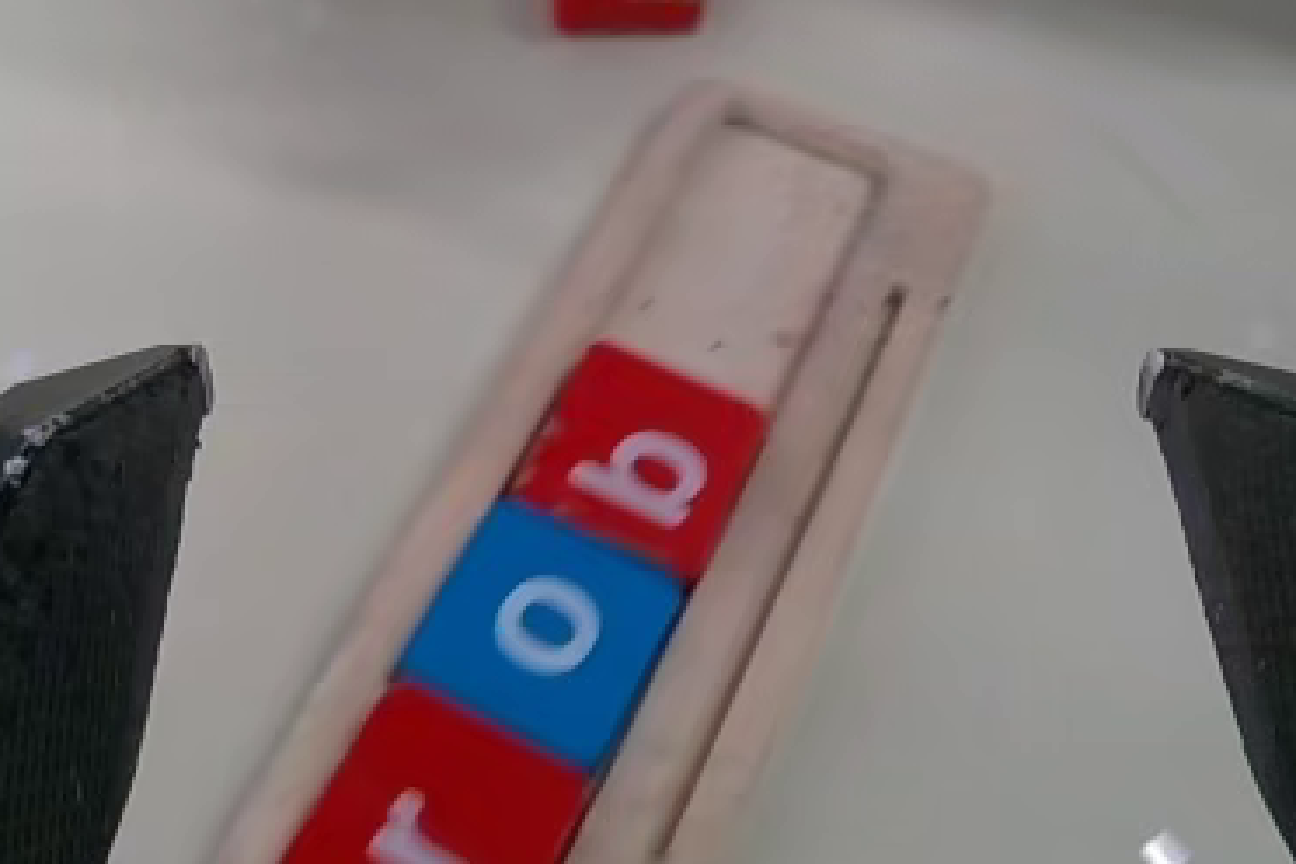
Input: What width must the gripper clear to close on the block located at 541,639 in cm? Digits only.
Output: 3.0
